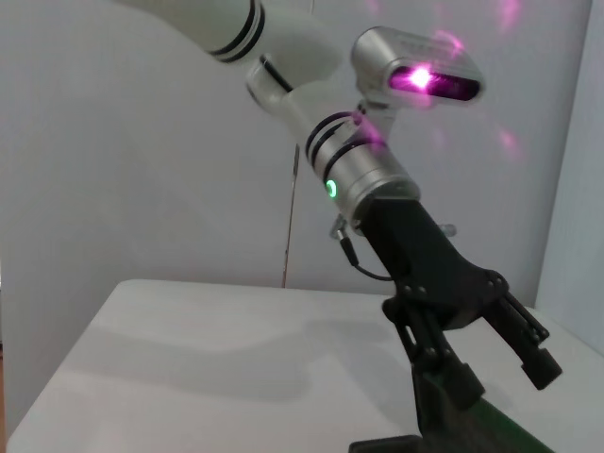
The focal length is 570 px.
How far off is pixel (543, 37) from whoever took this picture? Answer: around 746 millimeters
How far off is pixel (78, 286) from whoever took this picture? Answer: around 740 millimeters
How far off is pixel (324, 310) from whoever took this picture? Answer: around 712 millimeters
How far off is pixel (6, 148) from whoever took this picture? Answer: around 681 millimeters
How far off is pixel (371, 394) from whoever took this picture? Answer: around 516 millimeters
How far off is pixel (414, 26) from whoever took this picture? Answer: around 717 millimeters
